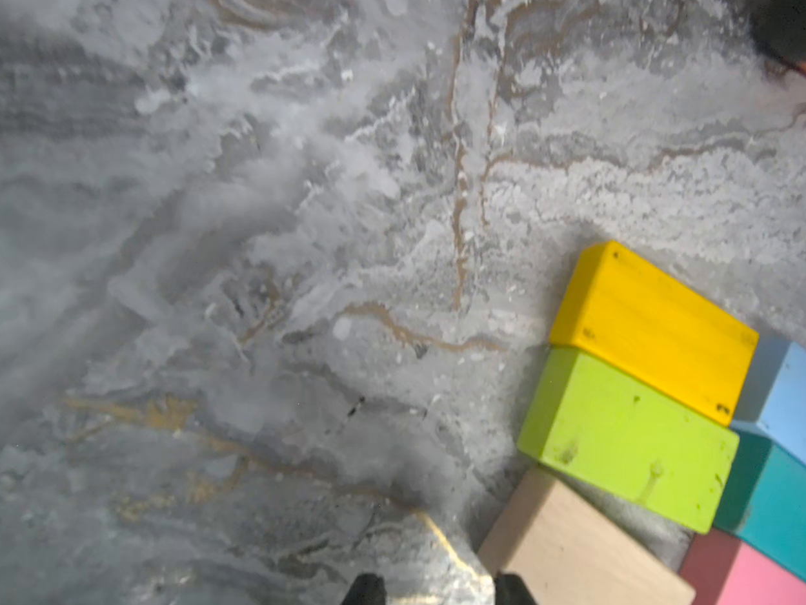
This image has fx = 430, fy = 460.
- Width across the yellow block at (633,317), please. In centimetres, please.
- approx. 2.8cm
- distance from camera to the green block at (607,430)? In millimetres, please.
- approx. 116mm
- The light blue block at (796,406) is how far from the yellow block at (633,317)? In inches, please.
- approx. 2.6in
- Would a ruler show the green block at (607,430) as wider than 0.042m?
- no
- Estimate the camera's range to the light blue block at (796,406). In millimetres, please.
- approx. 135mm
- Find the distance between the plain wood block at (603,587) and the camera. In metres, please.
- approx. 0.118m
